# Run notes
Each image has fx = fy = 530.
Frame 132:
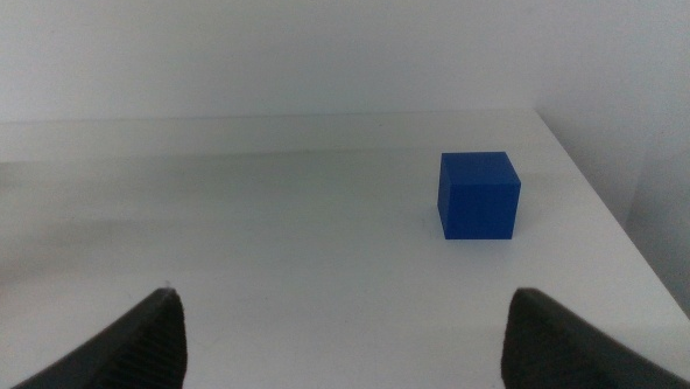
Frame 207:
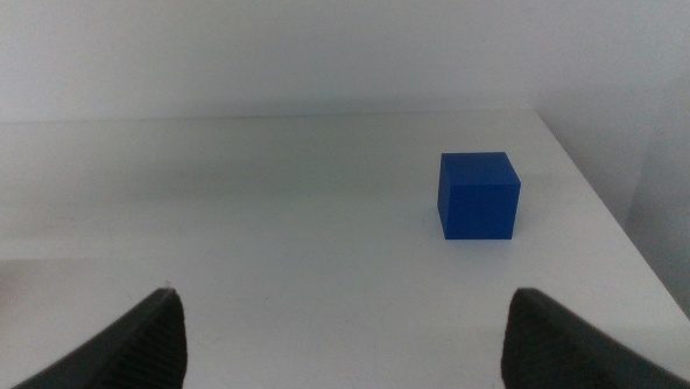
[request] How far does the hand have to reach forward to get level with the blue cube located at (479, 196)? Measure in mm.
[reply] I'd say 265 mm.
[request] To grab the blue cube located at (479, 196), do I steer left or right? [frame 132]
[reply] Right, that's it.
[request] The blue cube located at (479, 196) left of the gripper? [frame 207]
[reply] No.
